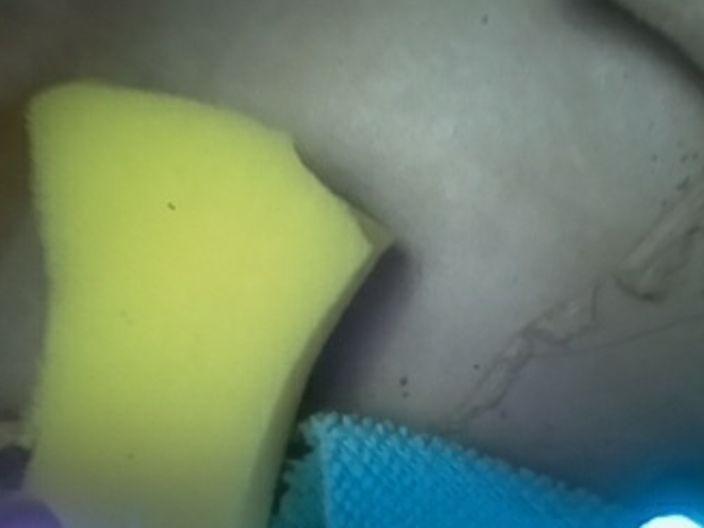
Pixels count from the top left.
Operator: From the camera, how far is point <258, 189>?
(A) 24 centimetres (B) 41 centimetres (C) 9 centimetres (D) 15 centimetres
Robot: (C) 9 centimetres
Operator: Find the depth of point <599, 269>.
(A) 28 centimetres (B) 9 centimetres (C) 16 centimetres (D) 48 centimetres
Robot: (B) 9 centimetres
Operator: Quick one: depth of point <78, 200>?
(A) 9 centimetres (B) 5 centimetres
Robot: (A) 9 centimetres
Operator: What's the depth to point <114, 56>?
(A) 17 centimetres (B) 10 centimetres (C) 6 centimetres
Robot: (B) 10 centimetres
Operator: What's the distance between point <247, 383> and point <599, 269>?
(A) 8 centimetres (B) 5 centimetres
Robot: (B) 5 centimetres
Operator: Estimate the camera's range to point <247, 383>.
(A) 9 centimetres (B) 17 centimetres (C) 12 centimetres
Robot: (A) 9 centimetres
